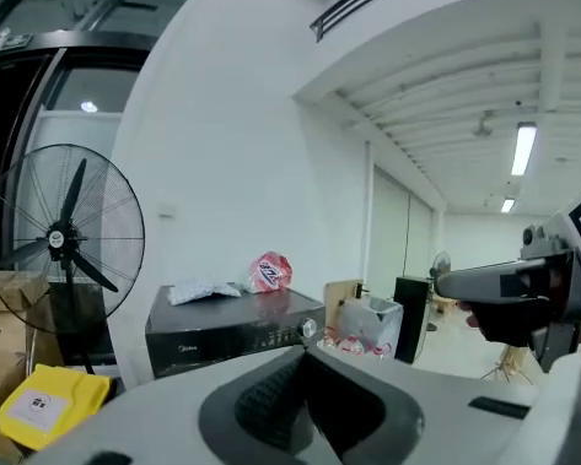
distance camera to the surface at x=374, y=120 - 2076 millimetres
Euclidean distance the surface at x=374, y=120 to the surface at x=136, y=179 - 2503 millimetres
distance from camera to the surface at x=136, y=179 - 924 millimetres
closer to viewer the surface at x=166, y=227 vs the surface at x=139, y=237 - the surface at x=139, y=237
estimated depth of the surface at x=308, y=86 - 1416 millimetres
